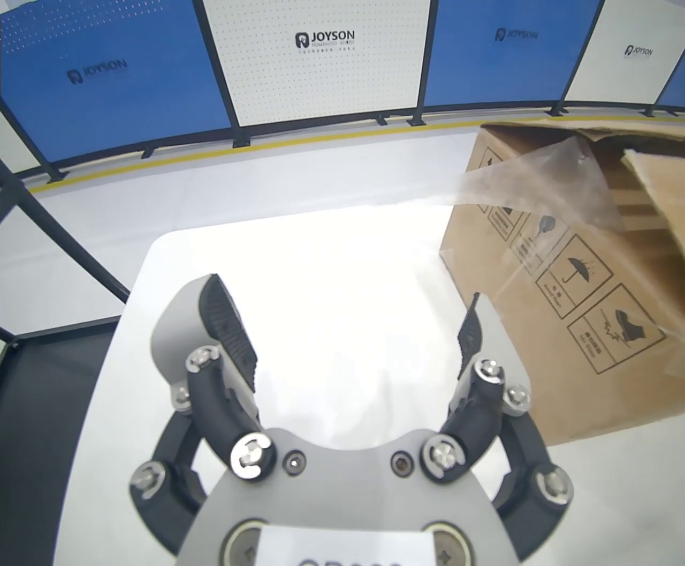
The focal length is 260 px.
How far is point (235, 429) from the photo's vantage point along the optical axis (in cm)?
6.6

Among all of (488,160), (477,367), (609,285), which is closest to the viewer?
(477,367)

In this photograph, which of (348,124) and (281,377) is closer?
(281,377)

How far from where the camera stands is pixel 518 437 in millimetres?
74

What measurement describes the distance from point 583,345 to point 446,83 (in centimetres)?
267.5

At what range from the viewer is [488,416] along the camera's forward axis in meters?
0.07

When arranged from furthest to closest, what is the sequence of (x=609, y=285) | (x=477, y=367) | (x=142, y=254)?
(x=142, y=254), (x=609, y=285), (x=477, y=367)

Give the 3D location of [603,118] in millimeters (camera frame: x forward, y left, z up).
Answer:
(2356, -2624, 1701)

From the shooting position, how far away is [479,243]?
0.25m

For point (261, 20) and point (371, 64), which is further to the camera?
point (371, 64)

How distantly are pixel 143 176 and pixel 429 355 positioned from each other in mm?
2337

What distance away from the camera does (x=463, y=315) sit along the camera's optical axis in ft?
0.95

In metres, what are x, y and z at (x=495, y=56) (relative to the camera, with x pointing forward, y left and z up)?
(1.961, -1.203, 1.876)

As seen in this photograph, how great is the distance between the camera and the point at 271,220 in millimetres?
400

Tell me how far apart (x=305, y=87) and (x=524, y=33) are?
5.992 feet

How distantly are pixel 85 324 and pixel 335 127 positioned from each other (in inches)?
88.47

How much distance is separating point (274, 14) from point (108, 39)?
101.1 cm

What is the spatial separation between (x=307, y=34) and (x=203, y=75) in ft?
2.46

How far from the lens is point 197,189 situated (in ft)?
5.43

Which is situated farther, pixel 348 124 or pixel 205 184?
pixel 348 124

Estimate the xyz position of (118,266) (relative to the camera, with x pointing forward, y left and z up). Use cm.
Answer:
(123.4, 116.5, 8.5)

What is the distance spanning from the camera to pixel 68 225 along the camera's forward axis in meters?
1.44

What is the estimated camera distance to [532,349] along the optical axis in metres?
0.19
